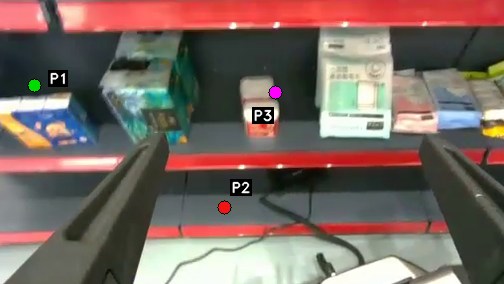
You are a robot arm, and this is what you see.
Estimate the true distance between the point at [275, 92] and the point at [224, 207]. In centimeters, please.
41.3 cm.

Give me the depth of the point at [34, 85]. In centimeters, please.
93.7 cm.

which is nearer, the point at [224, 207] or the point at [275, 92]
The point at [275, 92].

